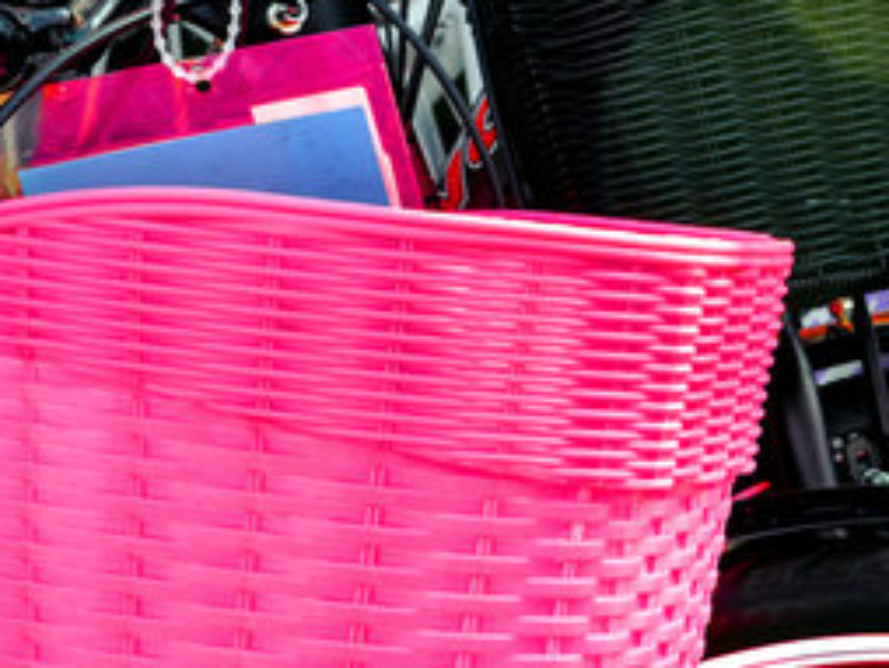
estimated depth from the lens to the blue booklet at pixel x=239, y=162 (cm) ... 116.6
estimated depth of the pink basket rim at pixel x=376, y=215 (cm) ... 100.6
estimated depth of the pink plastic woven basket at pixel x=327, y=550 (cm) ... 103.9
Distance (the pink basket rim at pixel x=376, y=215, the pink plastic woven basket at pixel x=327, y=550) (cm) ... 12.4
